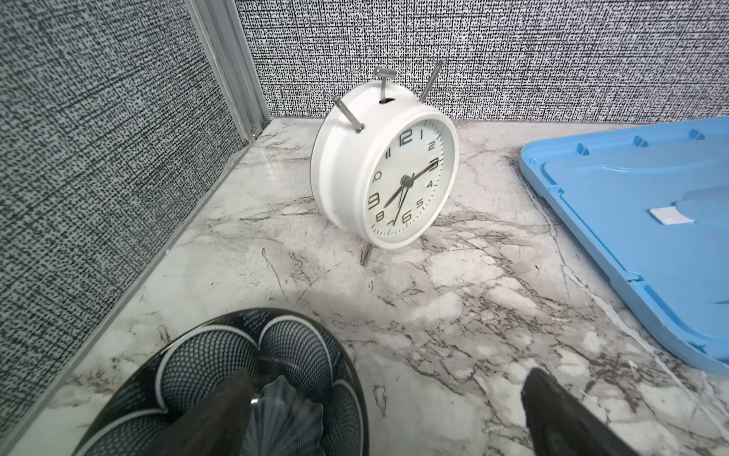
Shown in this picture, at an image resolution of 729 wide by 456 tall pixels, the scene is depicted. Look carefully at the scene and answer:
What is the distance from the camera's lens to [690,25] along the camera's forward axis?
313 millimetres

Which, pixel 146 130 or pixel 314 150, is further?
pixel 146 130

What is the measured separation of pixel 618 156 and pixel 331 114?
326 mm

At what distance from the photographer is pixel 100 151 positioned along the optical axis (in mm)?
281

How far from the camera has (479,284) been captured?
21.3cm

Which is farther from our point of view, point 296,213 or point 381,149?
point 296,213

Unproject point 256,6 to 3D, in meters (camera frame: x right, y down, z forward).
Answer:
(-0.147, -0.284, 0.392)

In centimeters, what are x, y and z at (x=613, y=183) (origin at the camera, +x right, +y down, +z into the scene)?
(25.5, -4.2, 26.5)

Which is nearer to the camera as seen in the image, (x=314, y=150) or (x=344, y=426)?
(x=344, y=426)

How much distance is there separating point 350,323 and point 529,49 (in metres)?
0.409

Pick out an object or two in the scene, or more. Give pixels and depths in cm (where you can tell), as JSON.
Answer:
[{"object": "black patterned plate", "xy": [181, 372], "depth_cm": 14.3}, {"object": "alarm clock", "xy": [384, 174]}]

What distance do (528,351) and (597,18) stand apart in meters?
0.404

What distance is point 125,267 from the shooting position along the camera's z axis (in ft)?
1.009

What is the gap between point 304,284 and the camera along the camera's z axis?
0.229 metres

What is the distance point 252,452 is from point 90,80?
0.327m

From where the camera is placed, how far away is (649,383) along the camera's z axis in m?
0.156

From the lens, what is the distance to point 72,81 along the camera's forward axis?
0.848ft

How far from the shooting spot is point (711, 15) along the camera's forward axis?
0.996ft
